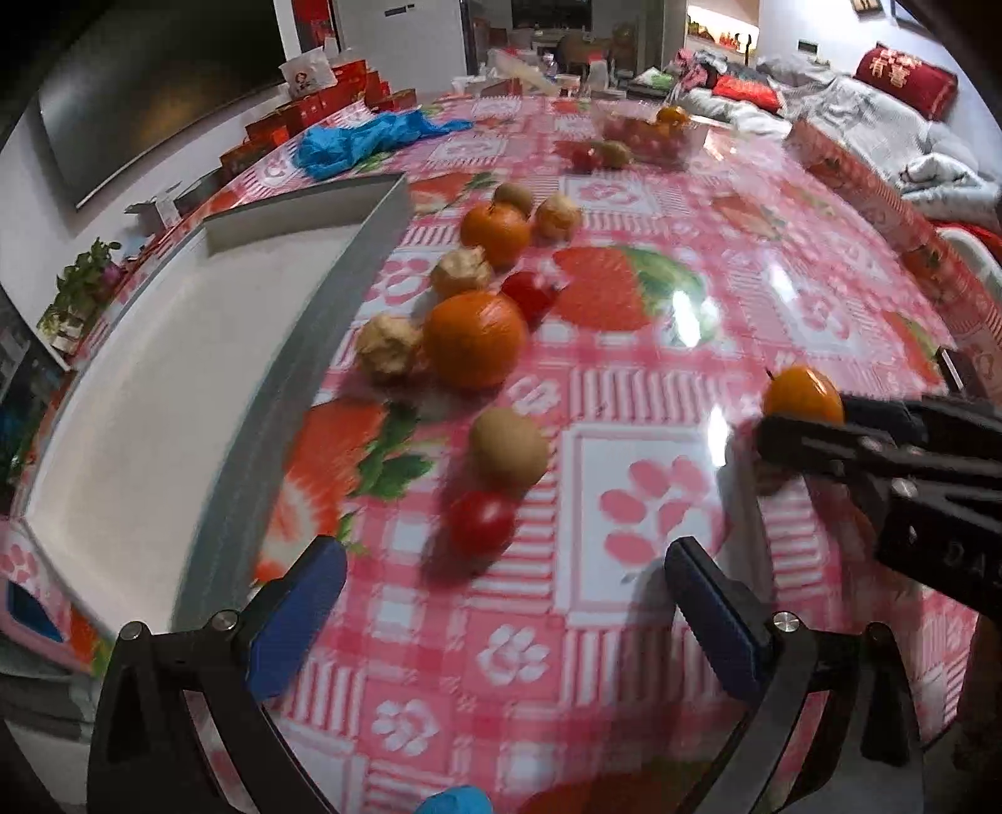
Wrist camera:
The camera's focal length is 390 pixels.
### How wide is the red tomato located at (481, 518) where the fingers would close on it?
Approx. 20 millimeters

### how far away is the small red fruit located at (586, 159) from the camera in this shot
Approx. 262 millimeters

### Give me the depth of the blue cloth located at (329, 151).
Approx. 334 millimeters

